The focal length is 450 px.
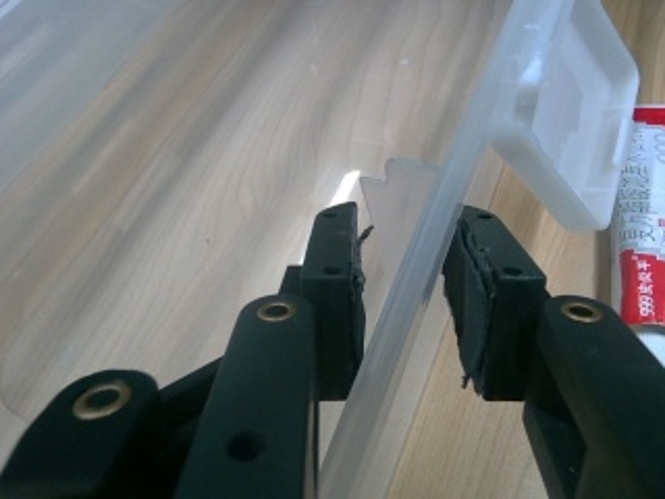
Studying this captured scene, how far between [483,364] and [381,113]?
0.593 ft

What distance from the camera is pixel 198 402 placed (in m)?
0.071

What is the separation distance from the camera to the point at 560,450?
0.218ft

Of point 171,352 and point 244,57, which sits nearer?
point 171,352

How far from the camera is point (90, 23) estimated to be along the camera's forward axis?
334mm

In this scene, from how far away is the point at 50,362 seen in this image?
204mm

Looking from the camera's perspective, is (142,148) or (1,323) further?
(142,148)

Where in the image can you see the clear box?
(420, 281)

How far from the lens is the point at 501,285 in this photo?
7.5 centimetres

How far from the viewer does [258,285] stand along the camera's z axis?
0.658ft

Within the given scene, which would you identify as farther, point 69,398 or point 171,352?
point 171,352

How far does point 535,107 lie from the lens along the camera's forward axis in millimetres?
96

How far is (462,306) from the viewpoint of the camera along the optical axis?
0.301 feet

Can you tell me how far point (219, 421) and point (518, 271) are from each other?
0.178ft

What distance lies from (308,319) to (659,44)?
0.255 m

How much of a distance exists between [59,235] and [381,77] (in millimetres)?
188

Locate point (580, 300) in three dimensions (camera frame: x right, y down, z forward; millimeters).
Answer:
(43, 9, 74)

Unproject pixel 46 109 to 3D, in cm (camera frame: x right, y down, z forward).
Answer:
(-17.4, -8.6, 28.8)
